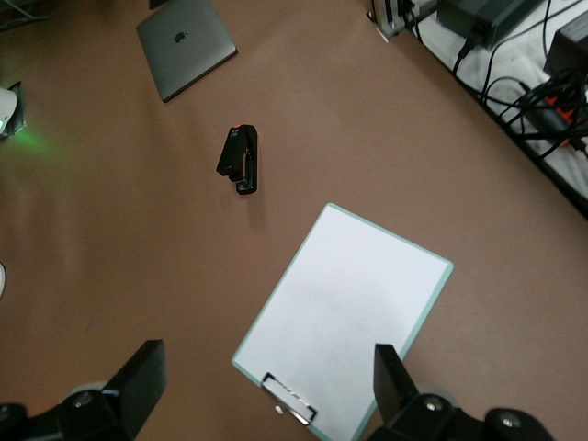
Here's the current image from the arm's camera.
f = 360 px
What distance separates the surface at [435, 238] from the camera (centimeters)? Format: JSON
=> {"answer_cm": 53.0}
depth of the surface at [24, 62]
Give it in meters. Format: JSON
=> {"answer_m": 1.121}
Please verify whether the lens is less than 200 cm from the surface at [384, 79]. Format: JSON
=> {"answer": true}
